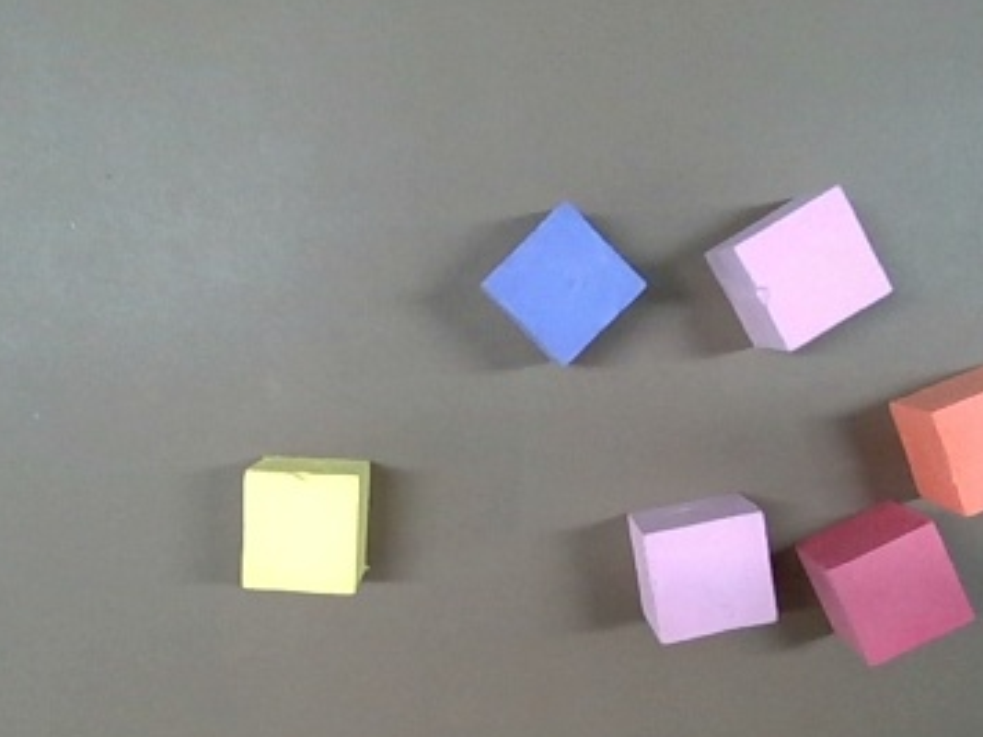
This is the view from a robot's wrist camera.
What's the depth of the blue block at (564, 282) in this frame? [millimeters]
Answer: about 530 mm
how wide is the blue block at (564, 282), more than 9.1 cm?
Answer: no
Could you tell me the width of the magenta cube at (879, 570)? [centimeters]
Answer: about 6.7 cm
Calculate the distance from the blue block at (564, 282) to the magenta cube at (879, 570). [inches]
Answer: about 8.7 in
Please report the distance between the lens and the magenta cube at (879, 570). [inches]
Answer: about 21.9 in
